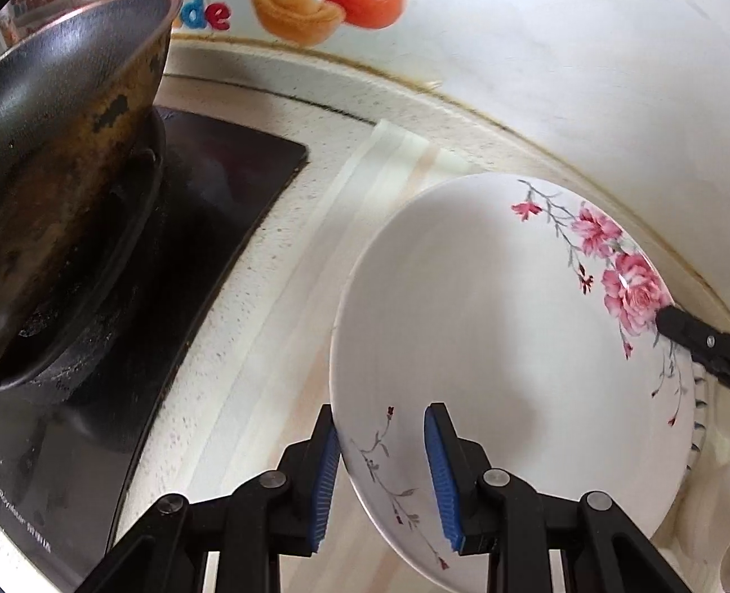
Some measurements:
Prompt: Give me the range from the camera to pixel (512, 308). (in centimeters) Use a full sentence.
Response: Measured from the camera, pixel (512, 308) is 15.9 centimeters away.

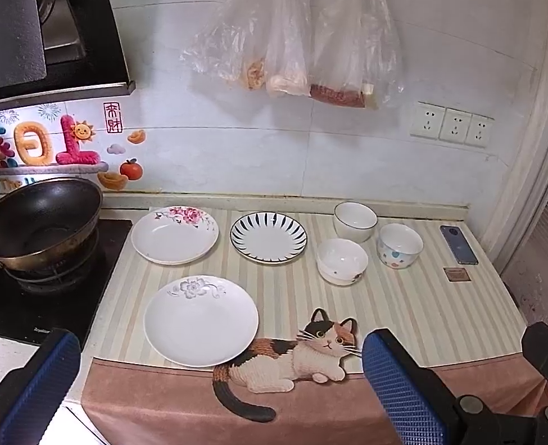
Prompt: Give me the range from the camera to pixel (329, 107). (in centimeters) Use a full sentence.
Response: Measured from the camera, pixel (329, 107) is 75.9 centimeters away.

